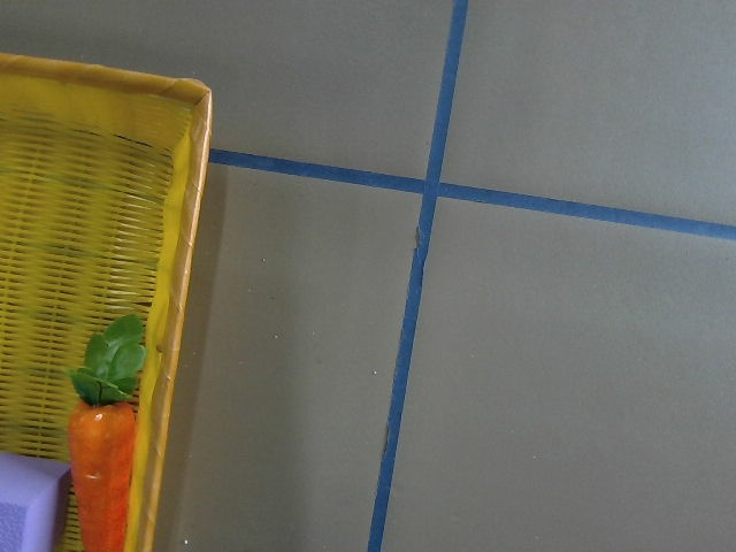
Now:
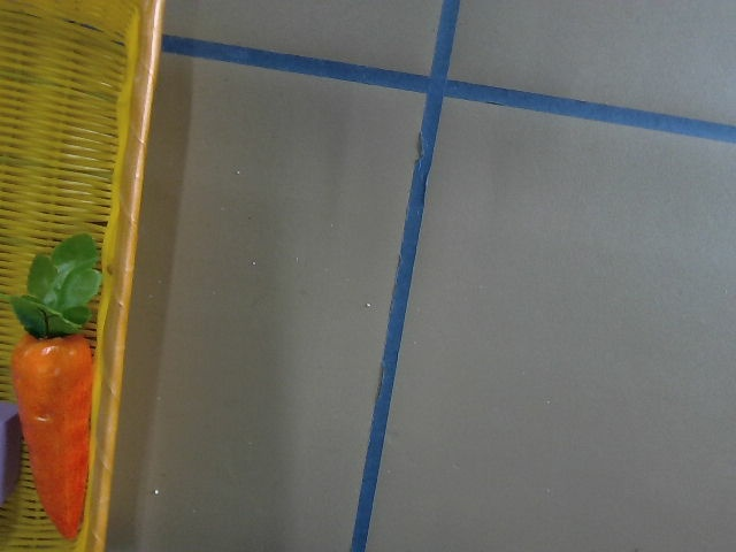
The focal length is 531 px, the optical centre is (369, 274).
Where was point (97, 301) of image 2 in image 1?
[141, 372]
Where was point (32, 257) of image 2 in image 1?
[88, 334]
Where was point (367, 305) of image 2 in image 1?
[374, 372]
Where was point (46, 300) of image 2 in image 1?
[98, 372]
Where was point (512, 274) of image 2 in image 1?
[499, 344]
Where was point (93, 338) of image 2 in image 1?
[136, 403]
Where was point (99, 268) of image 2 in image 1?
[143, 343]
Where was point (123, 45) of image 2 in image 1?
[170, 157]
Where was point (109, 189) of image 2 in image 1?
[154, 275]
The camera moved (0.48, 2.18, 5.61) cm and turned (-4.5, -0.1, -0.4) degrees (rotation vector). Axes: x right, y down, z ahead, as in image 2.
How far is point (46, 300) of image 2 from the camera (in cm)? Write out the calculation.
In image 1: (98, 372)
Lens distortion: small
Corrected for the turn = (98, 372) rotated by (4.5, 0.1, 0.4) degrees = (102, 327)
Shift in x = 102 - 46 = 56 px
Pixels from centre = 102 - 369 = -267 px
Depth = (focal length * move right - pixels from centre * move ahead) / shift = (531 * 0.48 - (-267) * 5.61) / 56 = (254.88 - (-1497.87)) / 56 = 1752.75 / 56 = 31.3 cm
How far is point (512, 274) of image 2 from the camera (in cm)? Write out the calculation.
In image 1: (499, 344)
Lens distortion: small
Corrected for the turn = (499, 344) rotated by (4.5, 0.1, 0.4) degrees = (499, 303)
Shift in y = 303 - 274 = 29 px
Pixels from centre = 303 - 274 = 29 px
Depth = (focal length * move down - pixels from centre * move ahead) / shift = (531 * 2.18 - 29 * 5.61) / 29 = (1157.58 - 162.69) / 29 = 994.89 / 29 = 34.3 cm
